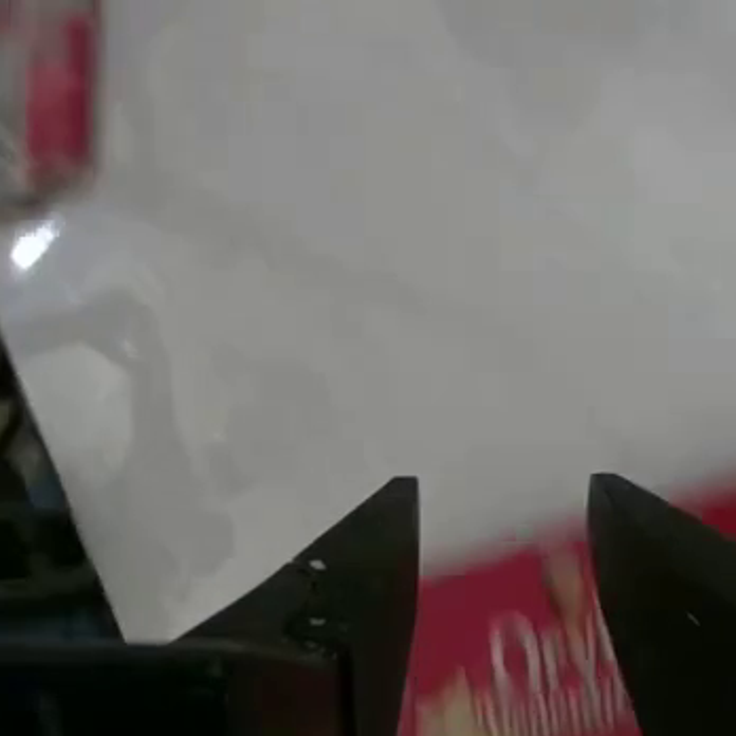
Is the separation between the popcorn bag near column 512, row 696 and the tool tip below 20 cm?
yes

